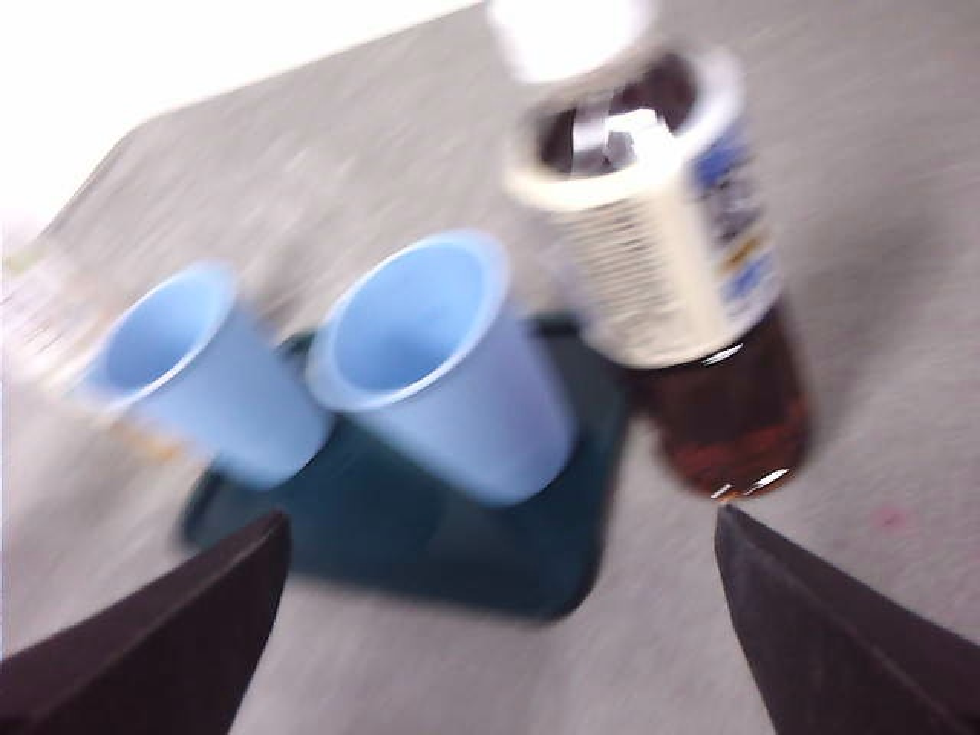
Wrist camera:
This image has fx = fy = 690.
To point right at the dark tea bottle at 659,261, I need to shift forty millimetres to the right and thirty-two millimetres up.
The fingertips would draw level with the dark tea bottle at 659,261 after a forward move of seventy-five millimetres.
